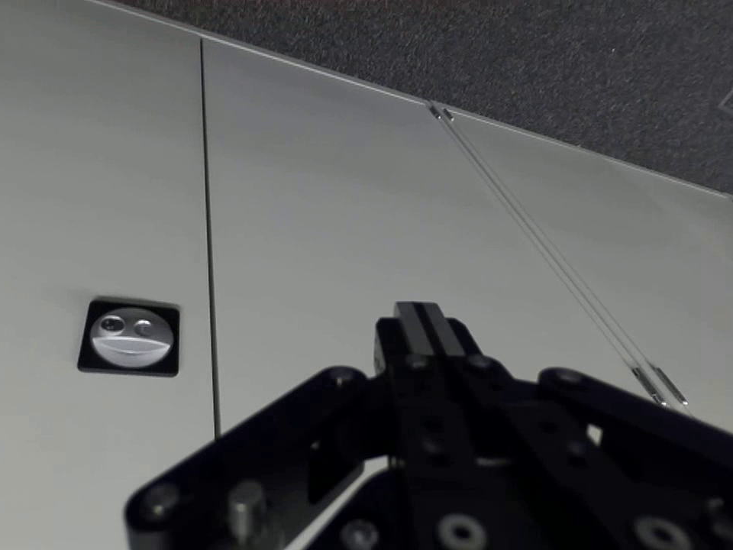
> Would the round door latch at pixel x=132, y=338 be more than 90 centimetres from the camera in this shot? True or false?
false
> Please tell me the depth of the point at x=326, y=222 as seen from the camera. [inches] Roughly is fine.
Roughly 31 inches from the viewpoint.
